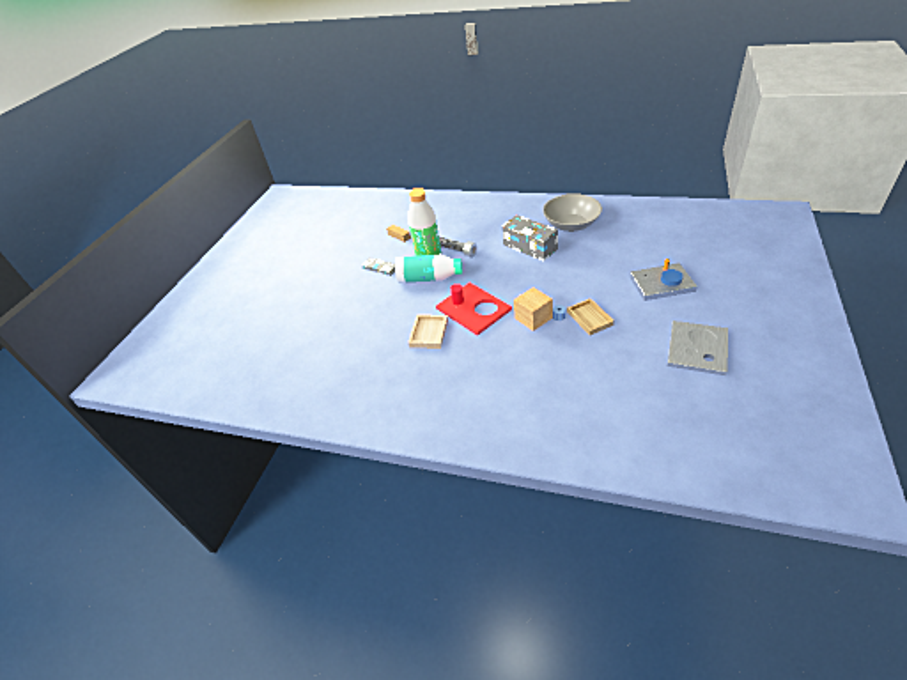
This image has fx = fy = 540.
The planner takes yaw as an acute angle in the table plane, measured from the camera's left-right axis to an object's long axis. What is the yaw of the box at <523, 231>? 42°
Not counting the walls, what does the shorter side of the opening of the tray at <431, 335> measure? 0.047 meters
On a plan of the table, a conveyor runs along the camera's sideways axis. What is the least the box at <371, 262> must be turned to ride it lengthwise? 29°
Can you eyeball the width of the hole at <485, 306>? 0.044 meters
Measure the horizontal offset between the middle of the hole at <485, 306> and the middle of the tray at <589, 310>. 0.182 meters
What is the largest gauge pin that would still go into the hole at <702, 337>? 0.042 meters
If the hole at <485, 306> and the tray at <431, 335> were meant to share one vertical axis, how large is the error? 0.113 meters
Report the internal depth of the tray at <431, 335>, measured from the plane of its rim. 0.008 meters
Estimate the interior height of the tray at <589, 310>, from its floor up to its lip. 0.008 meters
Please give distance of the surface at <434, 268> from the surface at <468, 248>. 0.097 meters
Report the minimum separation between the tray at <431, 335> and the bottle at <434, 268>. 0.094 meters
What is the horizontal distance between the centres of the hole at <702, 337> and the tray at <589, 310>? 0.178 meters
